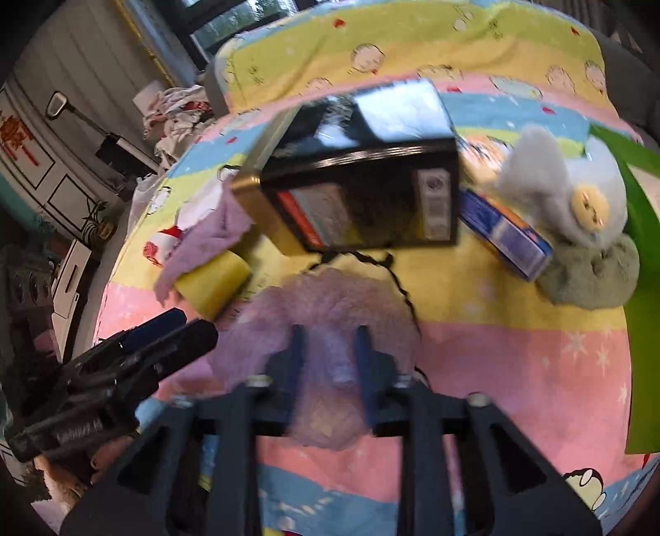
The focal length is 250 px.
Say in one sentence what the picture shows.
The picture shows black grippers over a brightly patterned cloth scattered with assorted household items.
Quick one: depth of the blue carton at (505,234)? No need to be exact. Reply in plain English.
It's roughly 125 mm from the lens.
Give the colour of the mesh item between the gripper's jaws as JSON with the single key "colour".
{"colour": "light purple"}
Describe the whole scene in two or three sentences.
A black gripper reaches over a colourful patterned cloth, with a purple mesh item lying by its jaws. Around it are a shiny dark box, a small carton, a grey plush item with a face and a yellow object. A second gripper is at the left, and a pile of clothes and a lamp are in the background.
Estimate how far from the lens the black tin box at (359,181) is. No need to be exact. Reply in plain English.
Looks like 132 mm.
Camera-wise, the patterned bedspread at (515,363) or pixel (453,262), which is closer? Reply in plain English.
It's the patterned bedspread at (515,363).
